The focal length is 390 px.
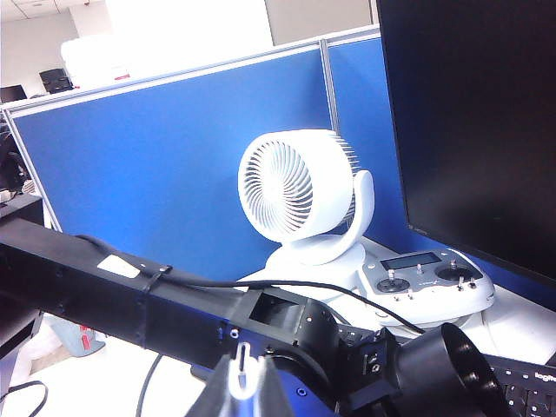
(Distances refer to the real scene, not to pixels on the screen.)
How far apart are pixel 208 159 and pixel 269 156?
0.154 metres

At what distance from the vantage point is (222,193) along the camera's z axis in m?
0.808

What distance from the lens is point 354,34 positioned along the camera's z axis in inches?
30.71

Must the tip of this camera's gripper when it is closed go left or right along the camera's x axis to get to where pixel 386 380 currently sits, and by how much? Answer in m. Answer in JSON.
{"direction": "right", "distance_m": 0.066}

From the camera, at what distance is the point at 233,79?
779 mm

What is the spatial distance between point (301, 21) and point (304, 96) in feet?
3.282

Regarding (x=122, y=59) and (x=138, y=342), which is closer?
(x=138, y=342)

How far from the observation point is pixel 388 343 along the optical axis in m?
0.244

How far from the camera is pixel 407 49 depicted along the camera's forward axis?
43.3cm

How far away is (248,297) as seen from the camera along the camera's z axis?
263 mm

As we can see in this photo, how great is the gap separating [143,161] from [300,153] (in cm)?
29.6

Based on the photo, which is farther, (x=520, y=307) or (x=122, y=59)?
(x=122, y=59)

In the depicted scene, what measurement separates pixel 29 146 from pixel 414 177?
597mm

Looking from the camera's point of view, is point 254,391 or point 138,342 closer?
point 254,391

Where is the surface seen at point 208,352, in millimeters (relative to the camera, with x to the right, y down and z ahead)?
(-47, 90, 246)

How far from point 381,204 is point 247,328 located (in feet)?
2.162

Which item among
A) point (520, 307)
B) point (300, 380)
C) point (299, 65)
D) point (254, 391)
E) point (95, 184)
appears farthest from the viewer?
point (299, 65)

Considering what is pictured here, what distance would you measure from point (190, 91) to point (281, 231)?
0.315 metres

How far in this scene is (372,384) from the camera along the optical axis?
0.222 metres

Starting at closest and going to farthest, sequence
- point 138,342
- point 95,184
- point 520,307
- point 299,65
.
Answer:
point 138,342 < point 520,307 < point 95,184 < point 299,65

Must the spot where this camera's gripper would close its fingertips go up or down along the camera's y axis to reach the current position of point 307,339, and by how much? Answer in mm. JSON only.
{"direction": "down", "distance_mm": 42}

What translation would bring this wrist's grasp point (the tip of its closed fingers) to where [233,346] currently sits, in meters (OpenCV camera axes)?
(-0.021, 0.047, 0.144)

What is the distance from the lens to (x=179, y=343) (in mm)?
250

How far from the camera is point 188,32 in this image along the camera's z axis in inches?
73.74

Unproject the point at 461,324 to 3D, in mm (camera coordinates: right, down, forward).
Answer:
(243, 159, 539)

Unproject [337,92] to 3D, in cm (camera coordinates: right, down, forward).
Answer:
(11.8, -24.8, 85.4)

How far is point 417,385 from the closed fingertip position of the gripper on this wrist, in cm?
15.8
